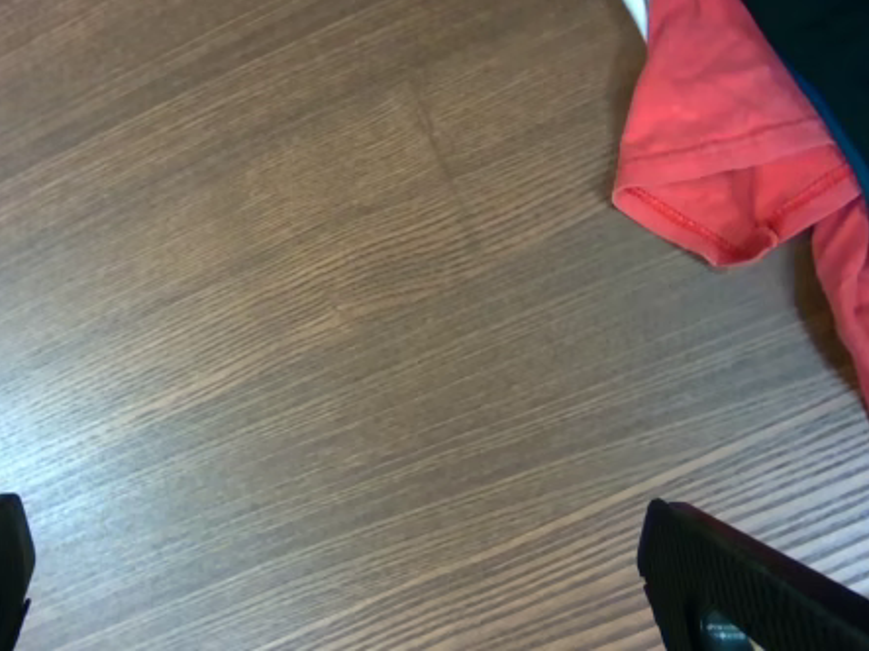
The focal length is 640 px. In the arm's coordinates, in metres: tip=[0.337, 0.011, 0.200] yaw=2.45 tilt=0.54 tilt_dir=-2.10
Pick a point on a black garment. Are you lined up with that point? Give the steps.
Black garment: pixel (868, 10)
Spot straight below the gripper: (393, 416)
Offset right in the image ≈ 0.209 m
Offset up in the image ≈ 0.179 m
Image right, in the arm's axes = (cos(yaw), sin(yaw)) = (cos(2.45), sin(2.45)) = (-0.770, 0.638)
Image up, in the arm's axes = (-sin(yaw), cos(yaw)) = (-0.638, -0.770)
Move = offset right × image right + offset up × image up = 0.209 × (-0.770, 0.638) + 0.179 × (-0.638, -0.770) = (-0.275, -0.004) m
Goal = tip + move = (0.337, 0.011) + (-0.275, -0.004) = (0.062, 0.007) m
Distance to move = √((-0.275)² + (-0.004)²) = 0.275 m
Lined up (within 0.02 m)? 0.275 ≥ 0.02, so no
